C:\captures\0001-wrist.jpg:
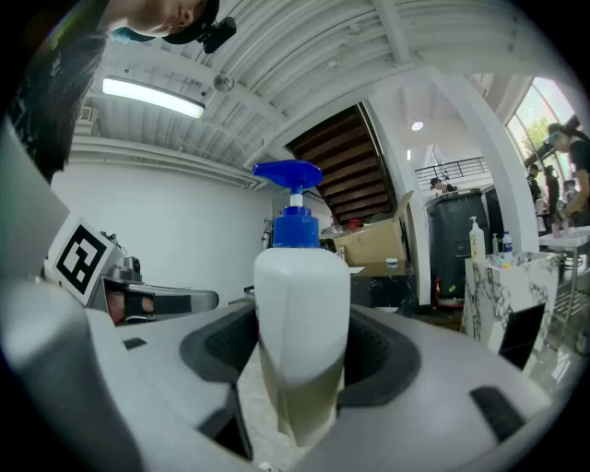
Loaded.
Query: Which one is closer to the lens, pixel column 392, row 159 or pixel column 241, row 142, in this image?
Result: pixel column 392, row 159
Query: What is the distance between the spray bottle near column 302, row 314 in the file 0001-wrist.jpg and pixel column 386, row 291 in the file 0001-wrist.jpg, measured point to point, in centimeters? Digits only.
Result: 68
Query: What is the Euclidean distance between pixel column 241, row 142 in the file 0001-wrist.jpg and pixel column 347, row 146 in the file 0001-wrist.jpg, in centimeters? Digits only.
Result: 176
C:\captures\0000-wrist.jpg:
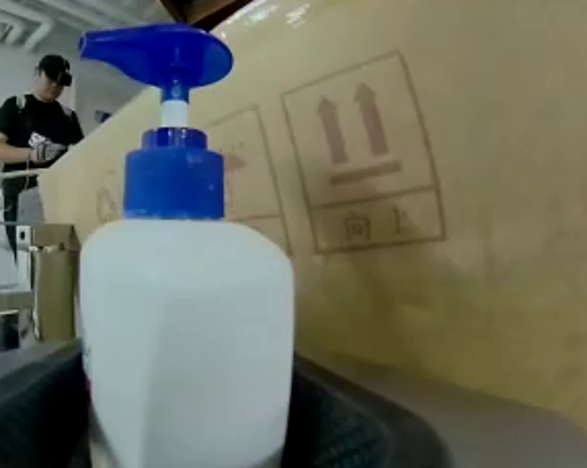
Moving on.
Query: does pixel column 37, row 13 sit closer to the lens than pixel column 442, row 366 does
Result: No
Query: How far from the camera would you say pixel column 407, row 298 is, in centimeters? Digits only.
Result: 13
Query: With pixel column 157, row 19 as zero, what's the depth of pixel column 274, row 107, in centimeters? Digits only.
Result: -201
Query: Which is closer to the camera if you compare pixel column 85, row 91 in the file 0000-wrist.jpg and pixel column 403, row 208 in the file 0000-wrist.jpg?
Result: pixel column 403, row 208 in the file 0000-wrist.jpg
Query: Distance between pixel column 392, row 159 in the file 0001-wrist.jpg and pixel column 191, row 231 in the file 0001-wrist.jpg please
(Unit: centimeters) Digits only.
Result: 312
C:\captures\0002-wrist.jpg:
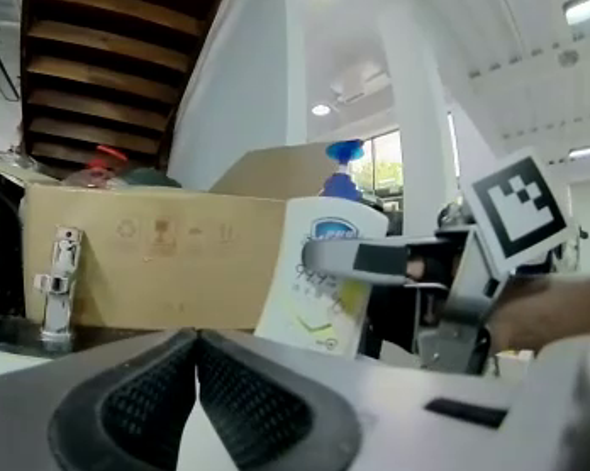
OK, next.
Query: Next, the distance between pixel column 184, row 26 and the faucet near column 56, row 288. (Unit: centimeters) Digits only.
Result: 185
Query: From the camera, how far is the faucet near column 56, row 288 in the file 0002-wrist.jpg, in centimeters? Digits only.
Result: 20
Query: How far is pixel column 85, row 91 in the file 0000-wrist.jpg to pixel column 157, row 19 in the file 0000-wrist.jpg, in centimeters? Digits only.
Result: 94
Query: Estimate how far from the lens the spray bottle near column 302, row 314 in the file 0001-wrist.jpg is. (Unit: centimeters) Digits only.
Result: 5
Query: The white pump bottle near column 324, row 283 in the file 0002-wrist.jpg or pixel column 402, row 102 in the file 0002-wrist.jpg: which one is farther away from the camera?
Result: pixel column 402, row 102 in the file 0002-wrist.jpg
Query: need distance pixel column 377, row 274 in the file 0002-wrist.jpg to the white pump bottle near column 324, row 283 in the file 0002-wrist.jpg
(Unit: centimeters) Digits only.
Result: 5
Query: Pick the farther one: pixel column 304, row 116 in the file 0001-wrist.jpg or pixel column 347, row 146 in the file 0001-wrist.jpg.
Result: pixel column 347, row 146 in the file 0001-wrist.jpg
